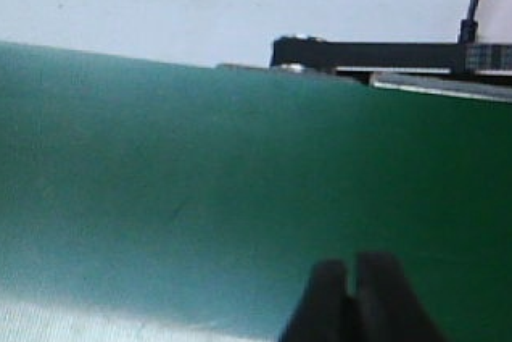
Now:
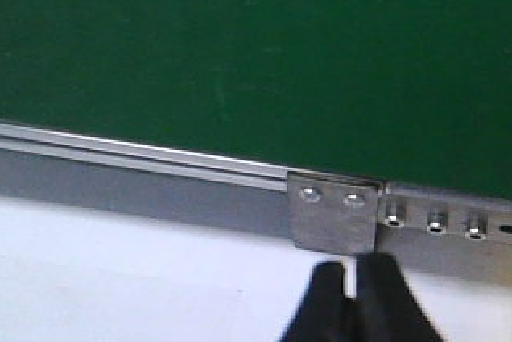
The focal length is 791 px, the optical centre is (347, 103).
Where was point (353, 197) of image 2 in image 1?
out of view
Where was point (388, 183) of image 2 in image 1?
out of view
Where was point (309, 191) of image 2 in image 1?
out of view
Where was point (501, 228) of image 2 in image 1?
out of view
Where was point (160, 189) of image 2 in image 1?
out of view
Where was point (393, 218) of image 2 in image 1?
out of view
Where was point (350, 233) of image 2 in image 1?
out of view
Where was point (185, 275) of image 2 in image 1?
out of view
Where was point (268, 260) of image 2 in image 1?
out of view
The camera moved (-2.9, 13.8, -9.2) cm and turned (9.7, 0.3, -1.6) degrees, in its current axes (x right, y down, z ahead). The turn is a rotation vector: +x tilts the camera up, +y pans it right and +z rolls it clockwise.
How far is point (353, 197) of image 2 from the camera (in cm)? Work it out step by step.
Match in image 1: out of view, so can't triangulate
Estimated depth ≈ 27.9 cm
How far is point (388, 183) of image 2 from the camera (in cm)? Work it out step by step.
Match in image 1: out of view, so can't triangulate
Estimated depth ≈ 27.3 cm
